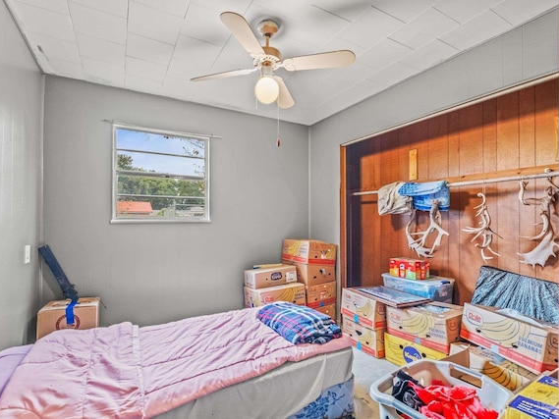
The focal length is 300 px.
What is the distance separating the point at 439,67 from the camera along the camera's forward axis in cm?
259

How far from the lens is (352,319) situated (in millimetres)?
3181

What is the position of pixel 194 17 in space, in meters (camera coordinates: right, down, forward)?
(-0.57, -1.28, 1.97)

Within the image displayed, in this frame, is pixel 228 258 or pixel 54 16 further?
pixel 228 258

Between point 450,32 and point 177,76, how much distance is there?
89.7 inches

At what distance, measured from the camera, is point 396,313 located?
109 inches

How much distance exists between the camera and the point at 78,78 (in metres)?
2.84

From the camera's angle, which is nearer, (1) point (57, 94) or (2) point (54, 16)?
(2) point (54, 16)

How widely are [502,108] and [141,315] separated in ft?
12.9

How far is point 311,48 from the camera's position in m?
2.36

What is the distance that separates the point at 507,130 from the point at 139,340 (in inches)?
132

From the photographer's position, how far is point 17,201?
2.05 m

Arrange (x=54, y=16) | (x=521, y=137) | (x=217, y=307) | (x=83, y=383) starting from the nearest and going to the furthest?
1. (x=83, y=383)
2. (x=54, y=16)
3. (x=521, y=137)
4. (x=217, y=307)

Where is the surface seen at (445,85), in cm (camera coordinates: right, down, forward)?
(138, -103, 255)

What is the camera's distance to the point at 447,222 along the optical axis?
9.91ft

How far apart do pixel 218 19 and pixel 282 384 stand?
2394mm

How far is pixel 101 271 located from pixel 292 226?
234 cm

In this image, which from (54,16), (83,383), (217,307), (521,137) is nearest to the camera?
(83,383)

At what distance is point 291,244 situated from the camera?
12.7 feet

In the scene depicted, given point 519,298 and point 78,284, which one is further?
point 78,284

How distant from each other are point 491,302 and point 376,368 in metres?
1.11

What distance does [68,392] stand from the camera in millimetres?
1418

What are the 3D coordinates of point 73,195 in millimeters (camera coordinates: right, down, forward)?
(-2020, -133, 2843)
